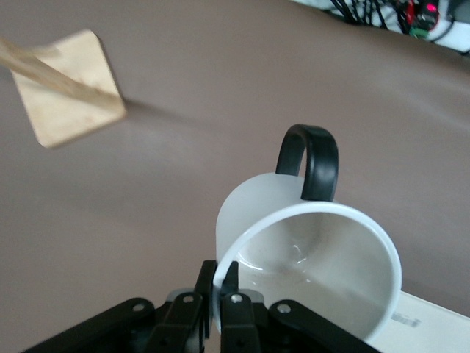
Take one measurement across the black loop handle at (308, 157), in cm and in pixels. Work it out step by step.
Actual size ≈ 3.8 cm
Endpoints: (302, 198), (314, 126)
Size in pixels = √((314 - 302)² + (198 - 126)²) = 73 px
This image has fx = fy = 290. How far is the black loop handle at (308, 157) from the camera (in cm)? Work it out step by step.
Depth = focal length × actual size / size in pixels = 290 × 3.8 / 73 = 15.1 cm
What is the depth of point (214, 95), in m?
0.49
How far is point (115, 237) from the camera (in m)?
0.49
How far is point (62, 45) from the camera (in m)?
0.50
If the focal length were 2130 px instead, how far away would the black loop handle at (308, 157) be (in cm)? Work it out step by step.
Depth = focal length × actual size / size in pixels = 2130 × 3.8 / 73 = 110.9 cm
